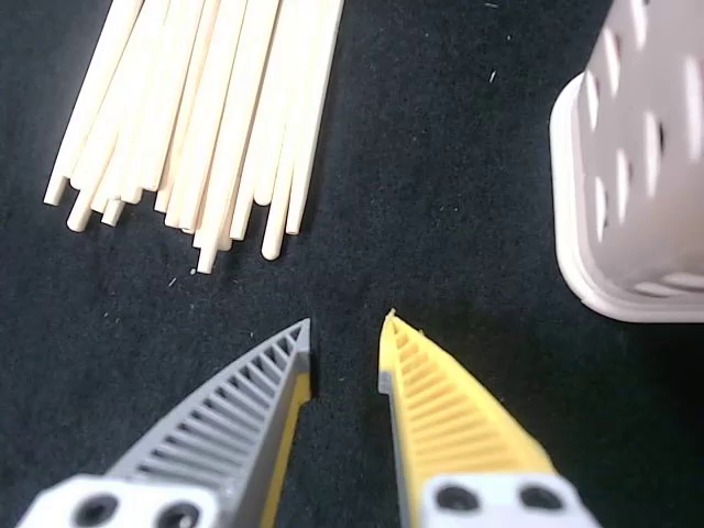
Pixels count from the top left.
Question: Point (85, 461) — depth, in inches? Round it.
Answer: It's 6 in away.

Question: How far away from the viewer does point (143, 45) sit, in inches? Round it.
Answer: It's roughly 7 in from the lens.

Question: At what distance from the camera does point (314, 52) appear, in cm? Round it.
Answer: 17 cm from the camera.

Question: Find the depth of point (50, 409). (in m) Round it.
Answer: Depth: 0.17 m.

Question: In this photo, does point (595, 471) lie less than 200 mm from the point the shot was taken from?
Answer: yes

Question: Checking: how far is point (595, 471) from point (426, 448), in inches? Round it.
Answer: About 3 in, straight-line.

